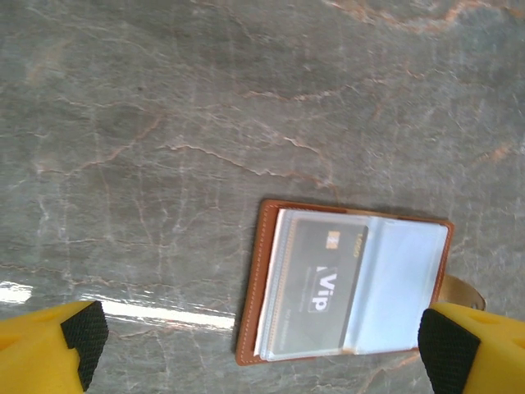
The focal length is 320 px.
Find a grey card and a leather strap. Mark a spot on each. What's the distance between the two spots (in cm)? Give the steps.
Grey card: pixel (325, 246), depth ≈ 19.8 cm
Leather strap: pixel (456, 291), depth ≈ 24.5 cm
Offset across the image ≈ 11.8 cm
Depth offset = 24.5 - 19.8 = 4.7 cm
Total distance = √(offset across the image² + depth offset²) = √(11.8² + 4.7²) = 12.7 cm
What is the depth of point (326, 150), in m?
0.20
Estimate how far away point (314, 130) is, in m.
0.19
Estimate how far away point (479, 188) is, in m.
0.25
